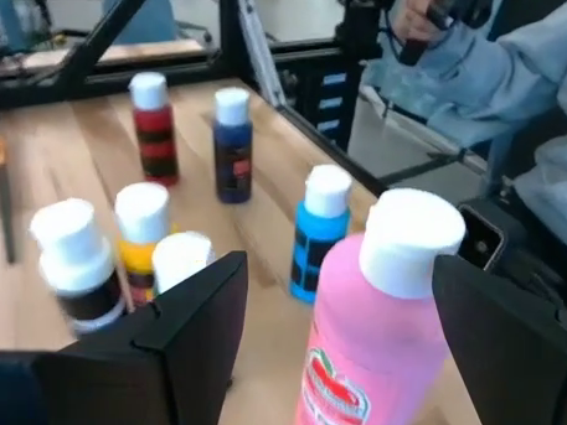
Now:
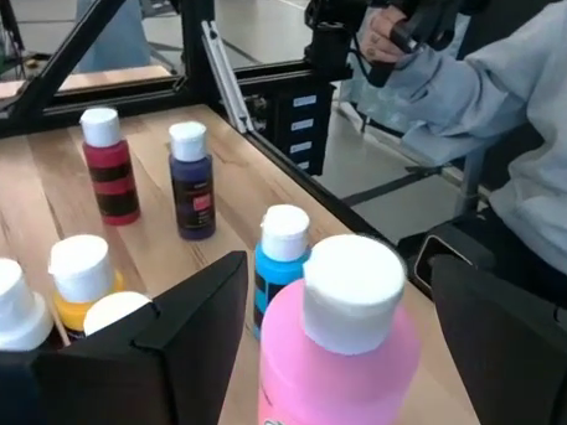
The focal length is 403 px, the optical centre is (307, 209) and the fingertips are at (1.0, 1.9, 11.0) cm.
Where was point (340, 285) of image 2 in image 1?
[401, 232]
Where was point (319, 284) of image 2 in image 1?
[381, 231]
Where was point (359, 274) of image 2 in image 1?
[420, 223]
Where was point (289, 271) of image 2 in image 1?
[331, 230]
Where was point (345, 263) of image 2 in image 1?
[407, 214]
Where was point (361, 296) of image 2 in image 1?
[421, 242]
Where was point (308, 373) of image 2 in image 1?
[360, 310]
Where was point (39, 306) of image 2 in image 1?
[105, 246]
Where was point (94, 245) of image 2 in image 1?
[156, 192]
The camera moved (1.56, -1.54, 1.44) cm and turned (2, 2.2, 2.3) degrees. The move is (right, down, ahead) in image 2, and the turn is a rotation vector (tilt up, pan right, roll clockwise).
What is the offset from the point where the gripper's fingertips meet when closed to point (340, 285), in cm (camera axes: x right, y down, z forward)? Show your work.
In image 1: (401, 232)
Lens distortion: small
With the camera's turn undone = (401, 232) rotated by (-2, -2.2, -2.3) degrees = (386, 242)
Disparity in x = 386 - 340 = 46 px
Pixels from centre = 386 - 307 = 79 px
Depth = (focal length * move right - pixels from centre * move ahead) / disparity = (403 * 1.56 - 79 * 1.44) / 46 = (628.68 - 113.76) / 46 = 514.92 / 46 = 11.2 cm
Right of the camera = (x - centre x) * depth / focal length = (340 - 307) * 11.2 / 403 = 0.9 cm
Down from the camera = (y - centre y) * depth / focal length = (285 - 209) * 11.2 / 403 = 2.1 cm
Offset = (right, down, depth) - fingertips = (0.9, 2.1, 11.2) - (1.0, 1.9, 11.0) = (-0.1, 0.2, 0.2) cm
Would the fingertips close on that exact spot? yes
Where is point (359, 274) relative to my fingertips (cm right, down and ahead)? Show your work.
In image 1: (420, 223)
Lens distortion: small
With the camera's turn undone = (420, 223) rotated by (-2, -2.2, -2.3) degrees = (404, 233)
Disparity in x = 404 - 359 = 45 px
Pixels from centre = 404 - 307 = 97 px
Depth = (focal length * move right - pixels from centre * move ahead) / disparity = (403 * 1.56 - 97 * 1.44) / 45 = (628.68 - 139.68) / 45 = 489 / 45 = 10.9 cm
Right of the camera = (x - centre x) * depth / focal length = (359 - 307) * 10.9 / 403 = 1.4 cm
Down from the camera = (y - centre y) * depth / focal length = (274 - 209) * 10.9 / 403 = 1.8 cm
Offset = (right, down, depth) - fingertips = (1.4, 1.8, 10.9) - (1.0, 1.9, 11.0) = (0.4, -0.1, -0.1) cm
Would the fingertips close on that exact spot? yes
